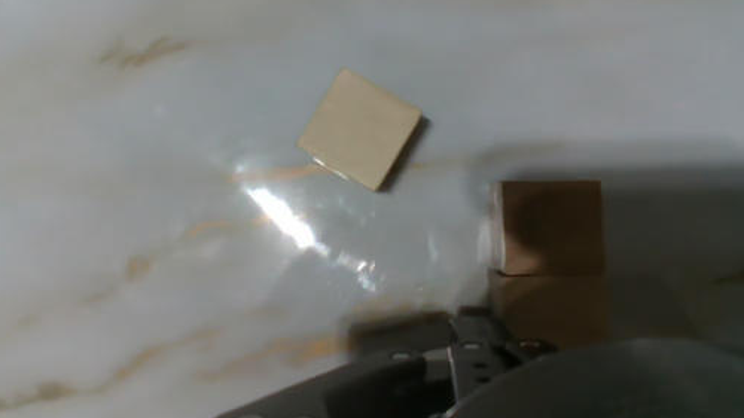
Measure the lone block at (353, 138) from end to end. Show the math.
Actual span ≈ 3.0 cm
Opposite edges: (335, 170), (383, 88)
Span in the image = √((383 - 335)² + (170 - 88)²) = 95 px
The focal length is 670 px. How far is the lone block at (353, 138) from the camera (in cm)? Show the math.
Depth = focal length · actual span / span in the image = 670 · 3.0 / 95 = 21.2 cm
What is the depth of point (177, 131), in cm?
24.2
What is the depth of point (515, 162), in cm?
23.7
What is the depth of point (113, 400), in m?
0.239
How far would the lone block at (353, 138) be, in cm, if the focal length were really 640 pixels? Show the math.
Depth = focal length · actual span / span in the image = 640 · 3.0 / 95 = 20.2 cm
